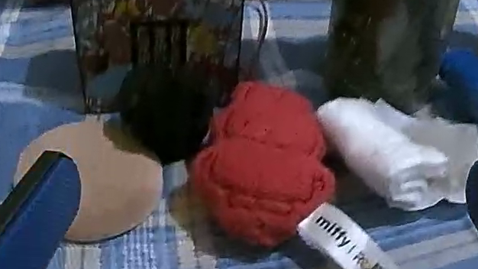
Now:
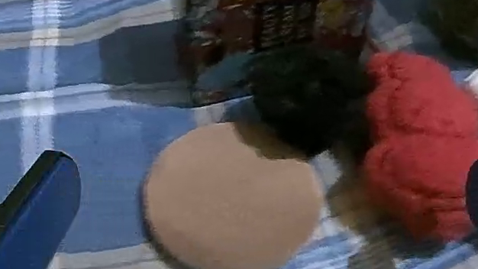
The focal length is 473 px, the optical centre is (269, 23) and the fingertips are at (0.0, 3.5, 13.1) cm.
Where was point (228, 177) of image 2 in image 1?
[84, 161]
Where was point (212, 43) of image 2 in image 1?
[96, 53]
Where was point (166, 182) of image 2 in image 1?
[36, 157]
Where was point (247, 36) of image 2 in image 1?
[125, 51]
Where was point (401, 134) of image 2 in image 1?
[227, 139]
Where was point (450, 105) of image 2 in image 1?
[279, 121]
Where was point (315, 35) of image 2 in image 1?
[188, 60]
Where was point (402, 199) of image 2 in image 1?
[212, 193]
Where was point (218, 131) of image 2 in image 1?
[90, 126]
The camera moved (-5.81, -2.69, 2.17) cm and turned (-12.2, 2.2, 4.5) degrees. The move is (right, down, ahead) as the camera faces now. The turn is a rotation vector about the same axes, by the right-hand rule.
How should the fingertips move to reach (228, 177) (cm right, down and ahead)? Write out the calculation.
Same point in image 1: (84, 161)
Lens distortion: too large to triangulate
Depth by eye ≈ 14.0 cm
Right of the camera ≈ -1.3 cm
Down from the camera ≈ 4.8 cm
From the fingertips = (right, down, depth) - fingertips = (-1.3, 4.8, 14.0) - (0.0, 3.5, 13.1) = (-1.3, 1.3, 0.9) cm
Between the fingers? maybe
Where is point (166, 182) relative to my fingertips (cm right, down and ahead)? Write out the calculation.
Same point in image 1: (36, 157)
Lens distortion: too large to triangulate
Depth by eye ≈ 13.7 cm
Right of the camera ≈ -3.2 cm
Down from the camera ≈ 4.9 cm
From the fingertips = (right, down, depth) - fingertips = (-3.2, 4.9, 13.7) - (0.0, 3.5, 13.1) = (-3.2, 1.4, 0.6) cm
Between the fingers? maybe
